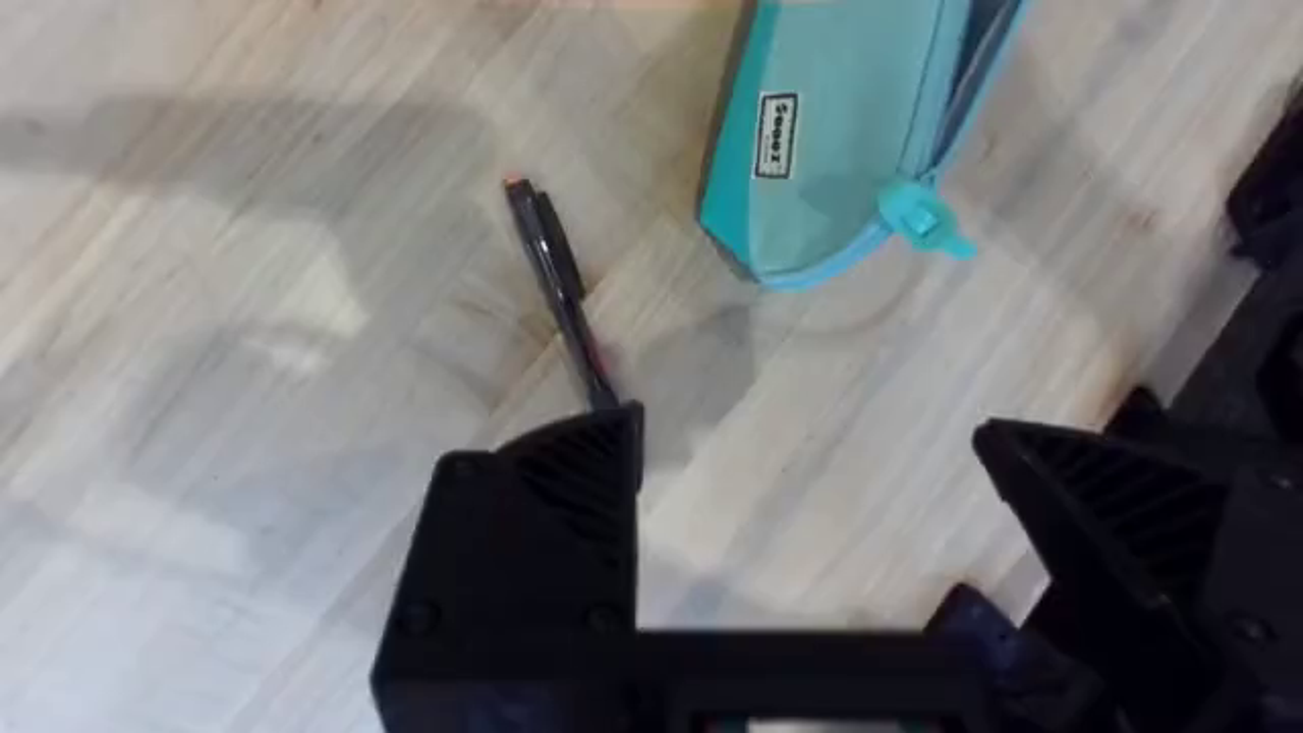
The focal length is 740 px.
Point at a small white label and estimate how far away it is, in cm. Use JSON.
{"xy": [776, 135], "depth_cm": 29.6}
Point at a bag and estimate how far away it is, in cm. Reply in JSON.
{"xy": [862, 78], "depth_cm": 26.4}
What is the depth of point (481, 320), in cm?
30.6
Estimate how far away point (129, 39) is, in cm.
24.7
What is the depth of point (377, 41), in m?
0.276
